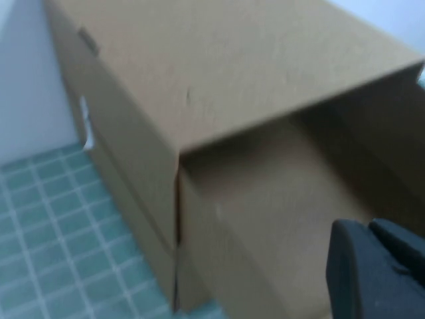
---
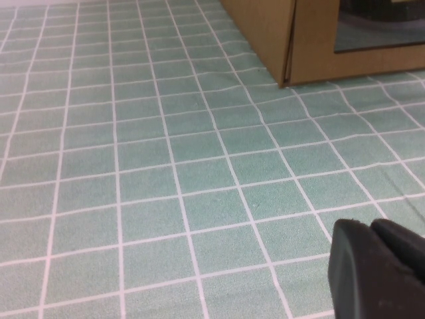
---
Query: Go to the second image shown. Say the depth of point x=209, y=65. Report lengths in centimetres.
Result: approximately 49.0 cm
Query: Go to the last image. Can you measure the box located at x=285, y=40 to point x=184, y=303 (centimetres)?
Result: approximately 28.3 cm
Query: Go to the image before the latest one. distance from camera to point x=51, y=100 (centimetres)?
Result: approximately 61.5 cm
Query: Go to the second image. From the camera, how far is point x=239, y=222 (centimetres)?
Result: approximately 29.5 cm
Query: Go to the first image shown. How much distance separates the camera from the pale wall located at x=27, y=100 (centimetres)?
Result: approximately 59.5 cm
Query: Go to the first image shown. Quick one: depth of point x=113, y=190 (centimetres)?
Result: approximately 57.7 cm
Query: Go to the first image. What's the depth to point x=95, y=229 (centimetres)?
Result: approximately 57.5 cm
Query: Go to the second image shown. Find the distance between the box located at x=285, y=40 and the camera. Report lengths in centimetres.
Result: approximately 41.0 cm
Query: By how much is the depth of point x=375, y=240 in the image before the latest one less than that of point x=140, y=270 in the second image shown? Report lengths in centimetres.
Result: 16.4 cm
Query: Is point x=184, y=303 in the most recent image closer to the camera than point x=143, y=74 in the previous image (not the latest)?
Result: yes
